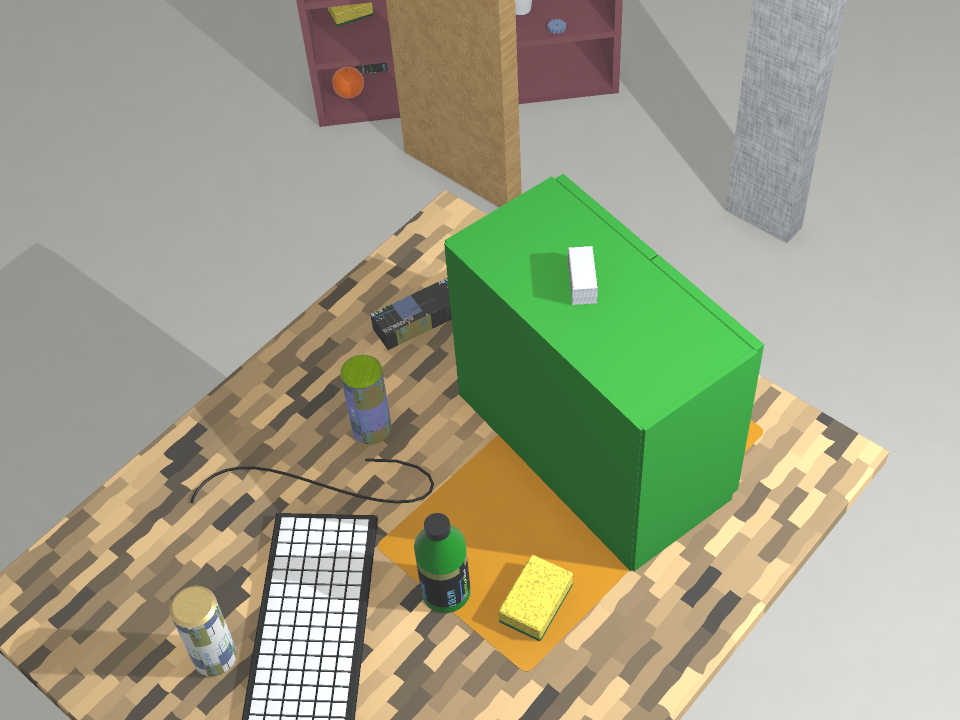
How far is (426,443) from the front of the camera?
6.152 feet

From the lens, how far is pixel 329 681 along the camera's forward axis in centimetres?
165.5

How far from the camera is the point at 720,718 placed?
97.54 inches

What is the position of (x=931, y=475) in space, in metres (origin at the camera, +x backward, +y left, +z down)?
(-2.760, -0.881, 0.225)

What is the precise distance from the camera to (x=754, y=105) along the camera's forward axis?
2.93 meters

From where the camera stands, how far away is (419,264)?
206.9cm

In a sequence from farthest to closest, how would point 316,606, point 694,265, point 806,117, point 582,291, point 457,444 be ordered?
point 694,265
point 806,117
point 457,444
point 316,606
point 582,291

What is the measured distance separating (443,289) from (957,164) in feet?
5.77

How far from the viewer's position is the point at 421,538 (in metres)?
1.64

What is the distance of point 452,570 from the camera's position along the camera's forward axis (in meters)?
1.64

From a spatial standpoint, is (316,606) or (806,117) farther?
(806,117)

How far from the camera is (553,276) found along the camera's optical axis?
5.384 feet

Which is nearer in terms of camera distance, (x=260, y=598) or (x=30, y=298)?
(x=260, y=598)

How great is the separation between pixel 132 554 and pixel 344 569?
27.7cm

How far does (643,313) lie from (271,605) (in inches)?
22.60

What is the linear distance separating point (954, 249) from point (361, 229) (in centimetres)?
132.1

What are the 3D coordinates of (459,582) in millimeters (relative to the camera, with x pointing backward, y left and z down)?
(-1676, 24, 264)
